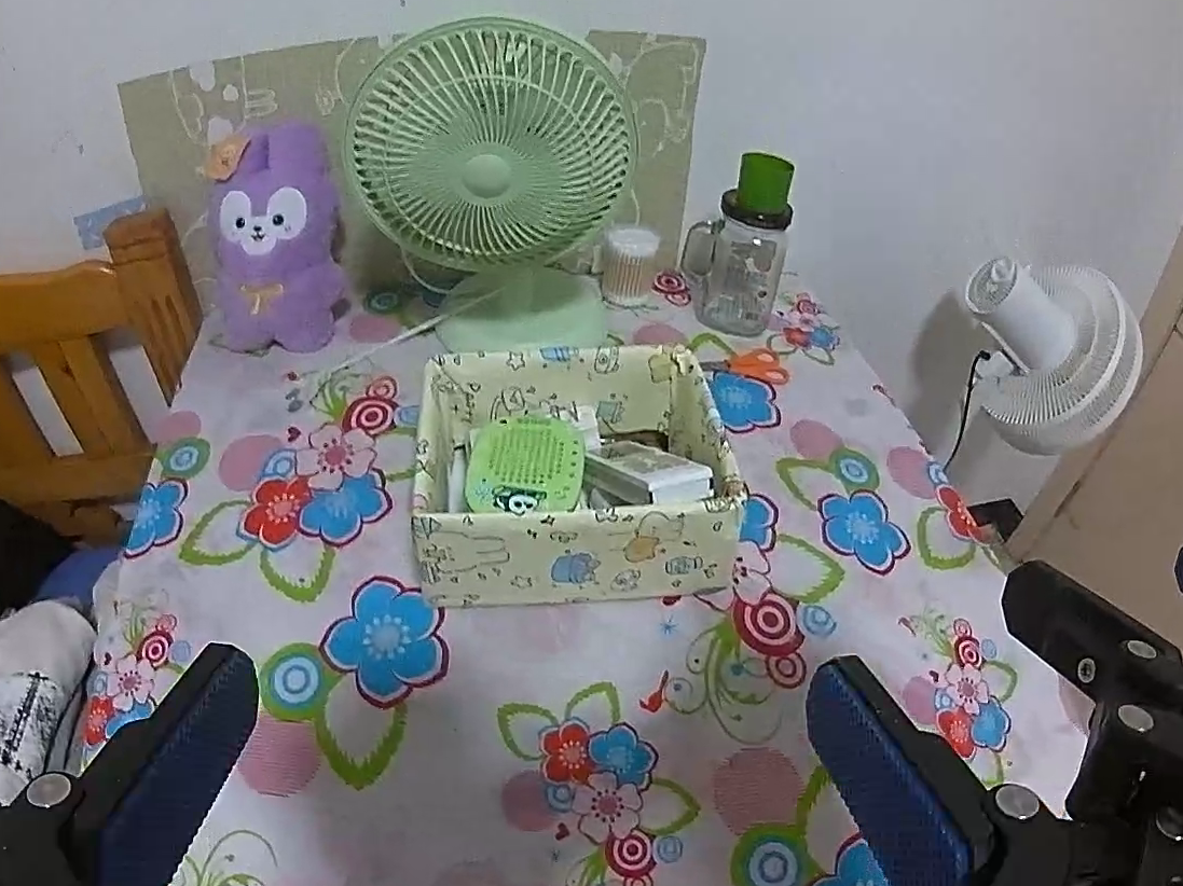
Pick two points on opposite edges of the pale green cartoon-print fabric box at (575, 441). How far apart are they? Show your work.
Real size ≈ 18.0 cm
Endpoints: (572, 350), (582, 601)
Size in the image = √((582 − 572)² + (601 − 350)²) = 251 px
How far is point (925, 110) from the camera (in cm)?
63.2
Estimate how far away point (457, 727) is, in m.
0.378
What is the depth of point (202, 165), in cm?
57.6
